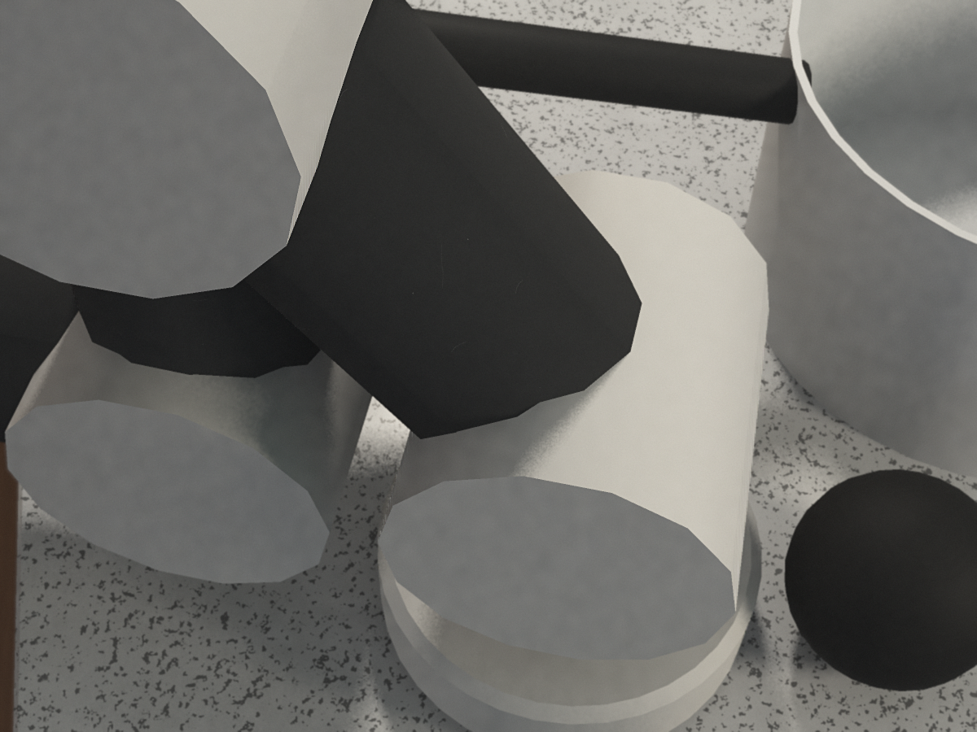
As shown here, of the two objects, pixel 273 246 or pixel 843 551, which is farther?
pixel 843 551

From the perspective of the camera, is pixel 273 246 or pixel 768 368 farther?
pixel 768 368

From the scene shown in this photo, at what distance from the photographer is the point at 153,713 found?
444 millimetres

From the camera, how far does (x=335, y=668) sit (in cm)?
45.4

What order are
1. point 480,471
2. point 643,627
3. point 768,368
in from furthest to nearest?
1. point 768,368
2. point 643,627
3. point 480,471

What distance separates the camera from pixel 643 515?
1.079 feet

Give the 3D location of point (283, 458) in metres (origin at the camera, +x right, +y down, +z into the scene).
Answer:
(-0.054, 0.024, 0.367)

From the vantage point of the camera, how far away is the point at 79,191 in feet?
0.903

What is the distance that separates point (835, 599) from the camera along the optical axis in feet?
1.361

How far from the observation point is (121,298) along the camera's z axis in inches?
13.25

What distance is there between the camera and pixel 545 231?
0.328m

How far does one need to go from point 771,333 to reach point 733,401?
0.574 ft

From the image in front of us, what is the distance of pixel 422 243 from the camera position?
30.6 cm

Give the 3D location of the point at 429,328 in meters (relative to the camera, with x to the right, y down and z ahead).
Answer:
(-0.014, -0.009, 0.318)

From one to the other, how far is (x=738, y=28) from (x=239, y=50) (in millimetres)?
451

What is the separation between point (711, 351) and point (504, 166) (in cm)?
8.0

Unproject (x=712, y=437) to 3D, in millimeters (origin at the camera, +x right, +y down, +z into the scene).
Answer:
(57, 18, 350)

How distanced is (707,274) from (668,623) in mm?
94

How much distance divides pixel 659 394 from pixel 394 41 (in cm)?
11.1

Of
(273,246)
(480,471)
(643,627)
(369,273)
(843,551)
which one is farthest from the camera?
(843,551)

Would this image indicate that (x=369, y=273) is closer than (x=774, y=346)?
Yes

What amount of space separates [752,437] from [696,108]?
131mm

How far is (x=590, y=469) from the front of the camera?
0.327m
